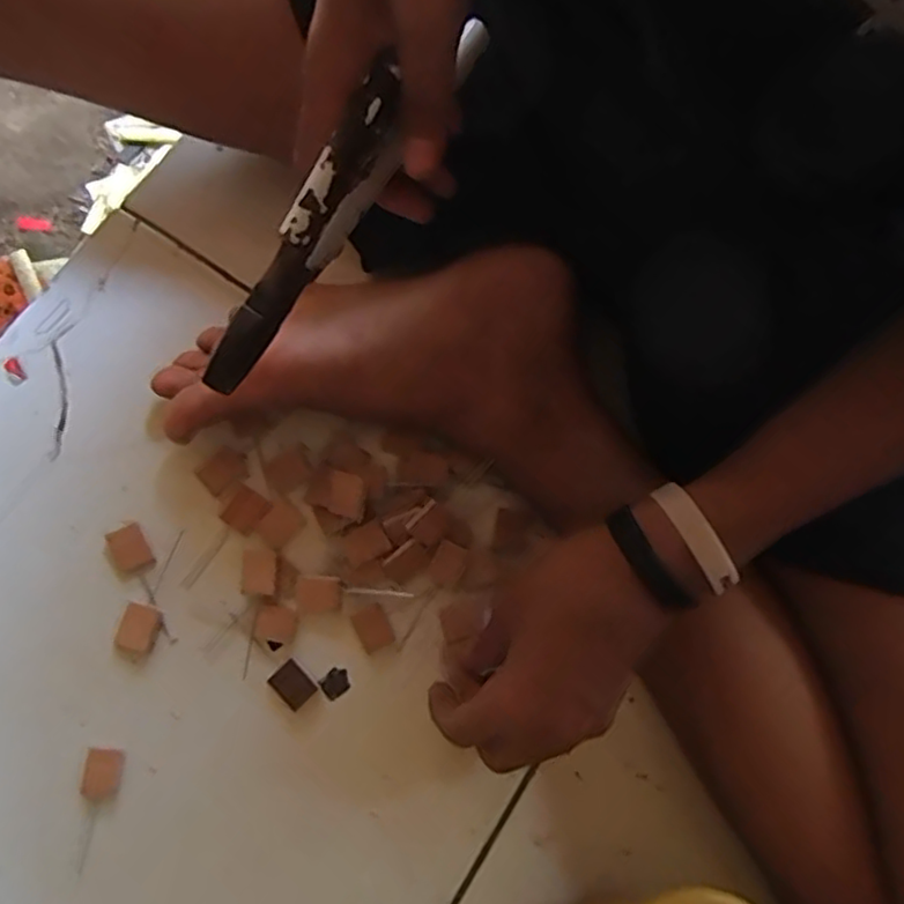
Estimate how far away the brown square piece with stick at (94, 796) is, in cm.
38.1
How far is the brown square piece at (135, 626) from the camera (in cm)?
40.2
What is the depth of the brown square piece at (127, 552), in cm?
41.2
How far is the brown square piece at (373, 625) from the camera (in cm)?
41.4
